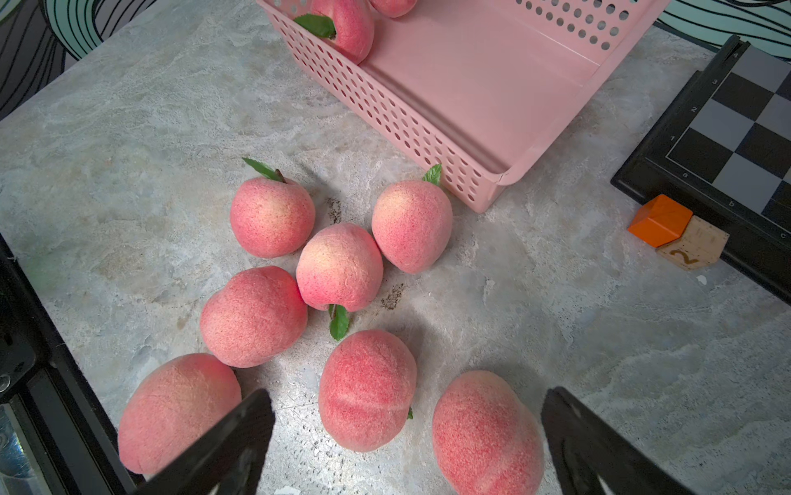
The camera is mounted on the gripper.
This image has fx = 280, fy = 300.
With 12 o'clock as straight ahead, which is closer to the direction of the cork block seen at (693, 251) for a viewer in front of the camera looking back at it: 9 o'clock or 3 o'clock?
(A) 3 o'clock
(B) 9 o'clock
(B)
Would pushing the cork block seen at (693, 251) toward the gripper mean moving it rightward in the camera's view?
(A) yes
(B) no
(B)
